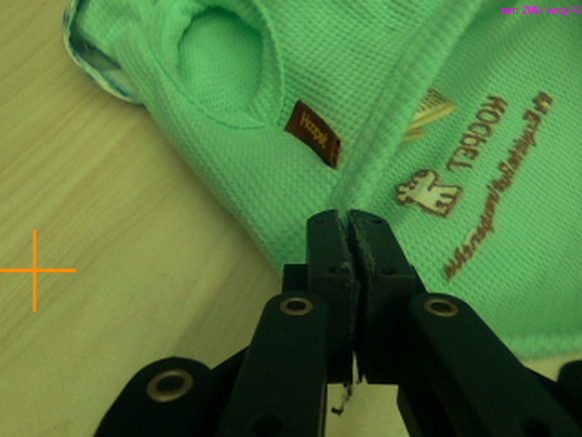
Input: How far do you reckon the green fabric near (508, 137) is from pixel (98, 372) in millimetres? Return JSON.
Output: {"answer_mm": 166}
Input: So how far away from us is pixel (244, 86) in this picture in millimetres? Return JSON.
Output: {"answer_mm": 158}
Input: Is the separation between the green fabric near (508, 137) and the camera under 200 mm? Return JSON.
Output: {"answer": true}
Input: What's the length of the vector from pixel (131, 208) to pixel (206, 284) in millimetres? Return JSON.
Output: {"answer_mm": 42}
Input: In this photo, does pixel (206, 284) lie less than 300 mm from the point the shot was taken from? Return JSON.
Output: {"answer": true}
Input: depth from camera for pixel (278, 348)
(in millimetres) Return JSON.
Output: {"answer_mm": 61}
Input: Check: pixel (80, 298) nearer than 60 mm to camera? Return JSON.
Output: {"answer": false}
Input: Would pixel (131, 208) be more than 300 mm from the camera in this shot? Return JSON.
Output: {"answer": false}
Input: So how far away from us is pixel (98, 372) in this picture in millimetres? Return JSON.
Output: {"answer_mm": 132}
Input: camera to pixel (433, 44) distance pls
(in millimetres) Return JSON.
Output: {"answer_mm": 123}
